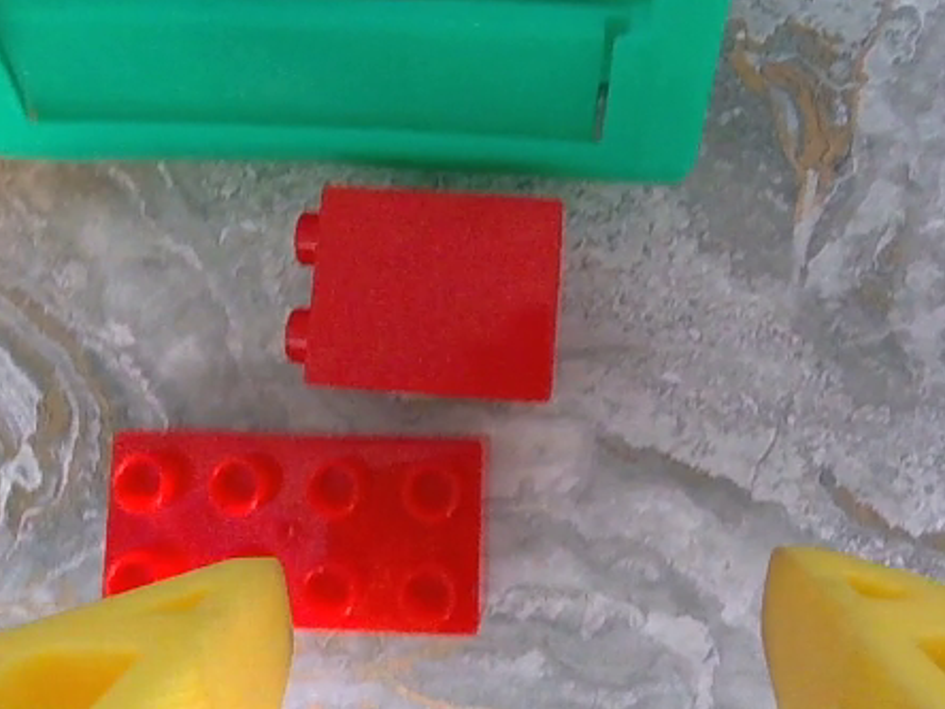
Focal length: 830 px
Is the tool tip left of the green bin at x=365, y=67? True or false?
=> False
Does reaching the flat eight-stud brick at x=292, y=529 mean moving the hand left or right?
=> Left
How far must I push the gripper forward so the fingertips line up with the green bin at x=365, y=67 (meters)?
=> 0.056 m
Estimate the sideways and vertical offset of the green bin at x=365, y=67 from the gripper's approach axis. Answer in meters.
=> Left 0.024 m / up 0.048 m
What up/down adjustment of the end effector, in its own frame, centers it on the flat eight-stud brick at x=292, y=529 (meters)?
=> Down 0.023 m
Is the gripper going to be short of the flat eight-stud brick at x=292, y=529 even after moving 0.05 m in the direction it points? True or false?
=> False
